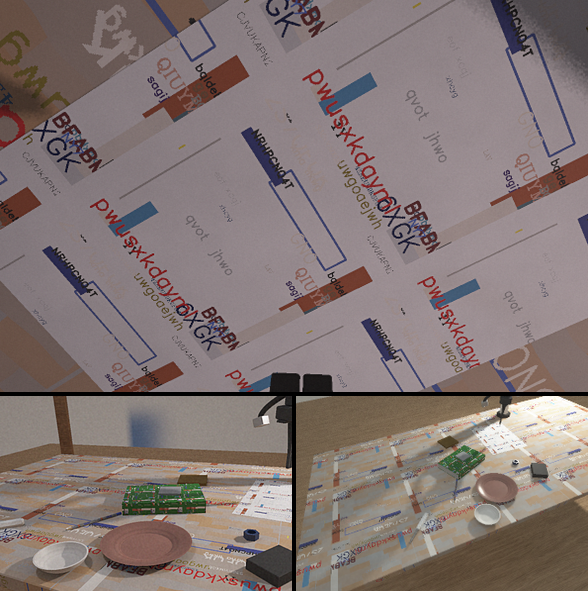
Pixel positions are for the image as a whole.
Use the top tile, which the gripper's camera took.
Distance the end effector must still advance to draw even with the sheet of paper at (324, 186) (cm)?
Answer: 8.8cm.
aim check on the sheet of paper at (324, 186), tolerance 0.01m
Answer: No.
